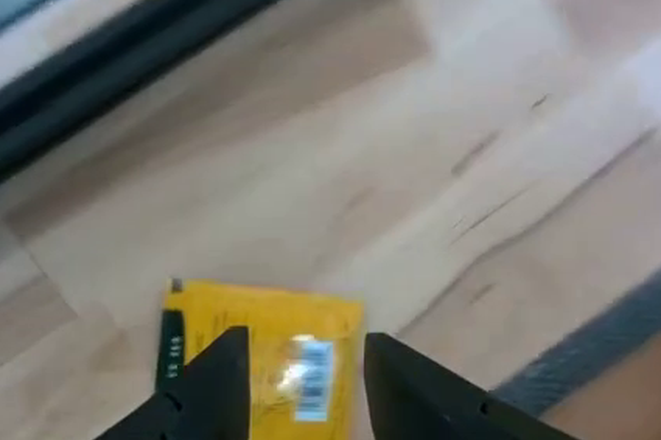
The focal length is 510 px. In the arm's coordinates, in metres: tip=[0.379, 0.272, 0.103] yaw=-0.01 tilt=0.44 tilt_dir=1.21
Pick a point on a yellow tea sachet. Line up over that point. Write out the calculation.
Yellow tea sachet: at (304, 327)
Where the gripper would land: (264, 328)
Gap right in the image: about 0.015 m
Gap up in the image: about 0.001 m
Image right, in the arm's axes = (cos(yaw), sin(yaw)) = (cos(-0.01), sin(-0.01)) = (1.000, -0.010)
Image up, in the arm's axes = (-sin(yaw), cos(yaw)) = (0.010, 1.000)
Move = gap right * image right + gap up * image up = 0.015 * (1.000, -0.010) + 0.001 * (0.010, 1.000) = (0.015, 0.001) m
Goal = tip + move = (0.379, 0.272) + (0.015, 0.001) = (0.394, 0.273) m
Length of the move = sqrt(0.015^2 + 0.001^2) = 0.015 m
Lined up to begin with (within 0.02 m)? 0.015 < 0.02, so yes
